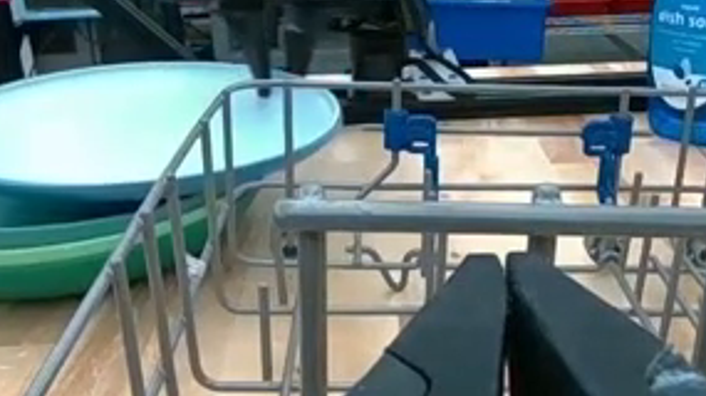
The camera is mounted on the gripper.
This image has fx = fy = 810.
For the point at x=172, y=55 versus the point at x=385, y=285, the deeper object is the point at x=172, y=55.
The segment joining the point at x=385, y=285 and the point at x=172, y=55 has a length of 38.4 cm.
Seen from the camera, the point at x=692, y=389 lies at a depth of 6.5 cm.
Along the camera's viewing axis, the point at x=637, y=389 is 6.6 cm out.
As the crow flies, the point at x=692, y=389 to the point at x=528, y=13 is 245.9 cm.
